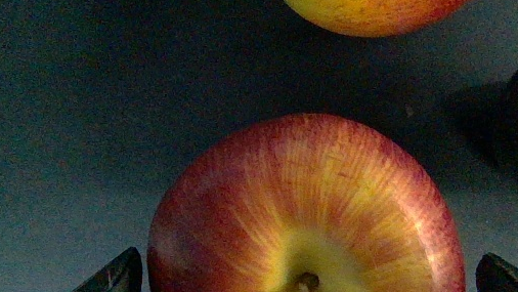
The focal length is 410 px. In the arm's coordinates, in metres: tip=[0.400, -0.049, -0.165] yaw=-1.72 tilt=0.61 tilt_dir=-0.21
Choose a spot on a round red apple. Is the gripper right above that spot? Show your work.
Round red apple: at (305, 232)
Spot straight below the gripper: (307, 265)
Error right in the picture ≈ -0.003 m
Error up in the picture ≈ 0.010 m
Picture right, in the arm's axes = (cos(yaw), sin(yaw)) = (cos(-1.72), sin(-1.72)) = (-0.149, -0.989)
Picture up, in the arm's axes = (-sin(yaw), cos(yaw)) = (0.989, -0.149)
Move = error right · picture right + error up · picture up = -0.003 · (-0.149, -0.989) + 0.010 · (0.989, -0.149) = (0.010, 0.001) m
Target = tip + move = (0.400, -0.049) + (0.010, 0.001) = (0.410, -0.048) m
Distance to move = √(0.010² + 0.001²) = 0.010 m
Lined up (within 0.02 m)? 0.010 < 0.02, so yes
